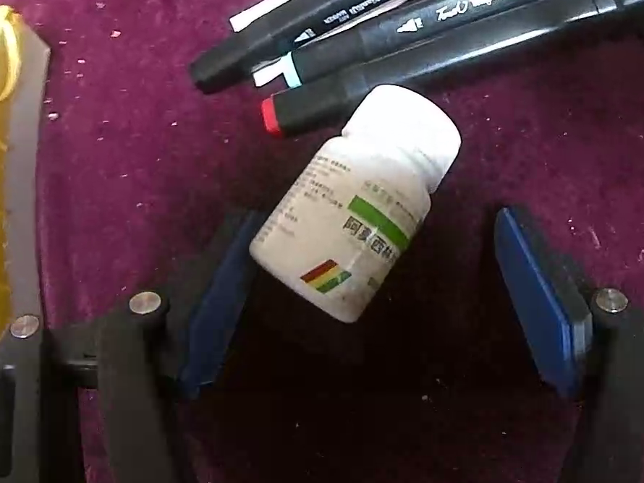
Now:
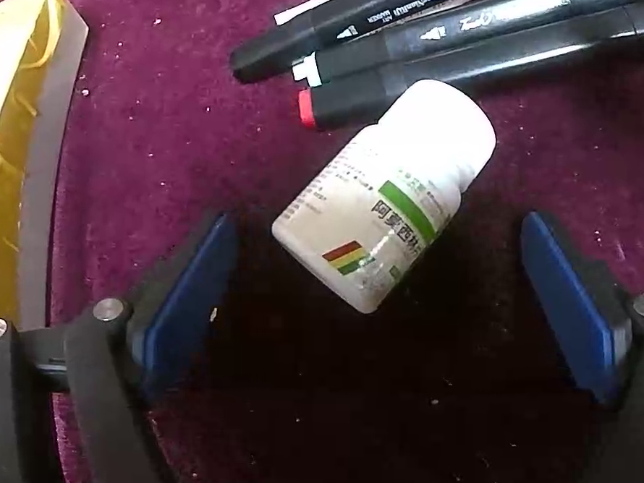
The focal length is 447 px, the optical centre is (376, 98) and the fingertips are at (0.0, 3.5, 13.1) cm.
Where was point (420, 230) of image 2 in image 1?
[393, 240]
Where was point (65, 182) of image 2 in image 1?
[45, 212]
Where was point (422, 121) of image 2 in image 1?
[383, 129]
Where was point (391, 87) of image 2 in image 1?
[354, 90]
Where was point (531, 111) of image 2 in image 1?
[497, 101]
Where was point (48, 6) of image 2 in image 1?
[5, 37]
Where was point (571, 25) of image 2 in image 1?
[535, 9]
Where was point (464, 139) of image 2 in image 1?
[428, 143]
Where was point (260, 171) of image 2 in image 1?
[233, 184]
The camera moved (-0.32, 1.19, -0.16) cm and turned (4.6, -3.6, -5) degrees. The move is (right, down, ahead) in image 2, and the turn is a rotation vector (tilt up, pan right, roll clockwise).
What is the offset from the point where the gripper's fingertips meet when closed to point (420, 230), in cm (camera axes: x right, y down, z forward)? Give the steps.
In image 1: (393, 240)
Lens distortion: small
Without the rotation = (393, 240) rotated by (-4.6, 3.6, 5) degrees = (408, 283)
Parallax in y = 283 - 230 = 53 px
Pixels from centre = 283 - 98 = 185 px
Depth = (focal length · move down - pixels from centre · move ahead) / parallax = (447 · 1.19 - 185 · (-0.16)) / 53 = (531.93 - (-29.6)) / 53 = 561.53 / 53 = 10.6 cm
Right of the camera = (x - centre x) · depth / focal length = (420 - 376) · 10.6 / 447 = 1.0 cm
Down from the camera = (y - centre y) · depth / focal length = (230 - 98) · 10.6 / 447 = 3.1 cm
Offset = (right, down, depth) - fingertips = (1.0, 3.1, 10.6) - (0.0, 3.5, 13.1) = (1.0, -0.4, -2.5) cm
Between the fingers? yes
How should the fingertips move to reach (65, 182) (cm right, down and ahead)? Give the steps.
In image 1: (45, 212)
Lens distortion: too large to triangulate
Estimated depth ≈ 14.6 cm
Right of the camera ≈ -12.5 cm
Down from the camera ≈ 3.4 cm
Offset = (right, down, depth) - fingertips = (-12.5, 3.4, 14.6) - (0.0, 3.5, 13.1) = (-12.5, -0.1, 1.5) cm
Between the fingers? no
